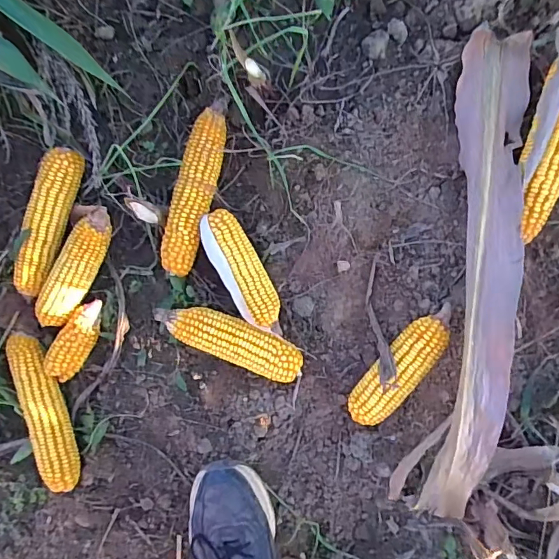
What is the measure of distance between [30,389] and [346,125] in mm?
531

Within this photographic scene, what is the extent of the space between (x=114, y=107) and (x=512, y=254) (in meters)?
0.521

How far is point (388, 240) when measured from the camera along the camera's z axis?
557 millimetres

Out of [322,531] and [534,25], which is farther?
[322,531]

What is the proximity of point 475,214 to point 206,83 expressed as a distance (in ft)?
1.220

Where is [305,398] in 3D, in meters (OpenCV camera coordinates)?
(0.033, 0.153, 0.581)

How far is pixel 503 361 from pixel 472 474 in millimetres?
135

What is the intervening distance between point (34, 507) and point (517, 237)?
0.729m

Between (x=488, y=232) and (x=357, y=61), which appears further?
(x=357, y=61)

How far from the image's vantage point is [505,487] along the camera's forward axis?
56.6 cm

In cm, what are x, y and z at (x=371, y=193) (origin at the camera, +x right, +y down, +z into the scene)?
(11.3, -10.6, 55.5)

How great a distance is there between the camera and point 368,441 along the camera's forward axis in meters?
0.558

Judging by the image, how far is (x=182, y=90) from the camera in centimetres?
60.5

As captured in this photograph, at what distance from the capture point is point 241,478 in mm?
559

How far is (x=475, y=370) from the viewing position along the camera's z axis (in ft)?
1.591

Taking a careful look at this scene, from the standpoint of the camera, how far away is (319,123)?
56.5 centimetres

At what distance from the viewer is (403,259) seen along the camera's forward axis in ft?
1.815

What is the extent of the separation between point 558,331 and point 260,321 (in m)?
0.352

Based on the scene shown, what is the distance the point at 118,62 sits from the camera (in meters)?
0.609

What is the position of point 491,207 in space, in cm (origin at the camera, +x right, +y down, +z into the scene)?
(23.3, -7.9, 49.9)
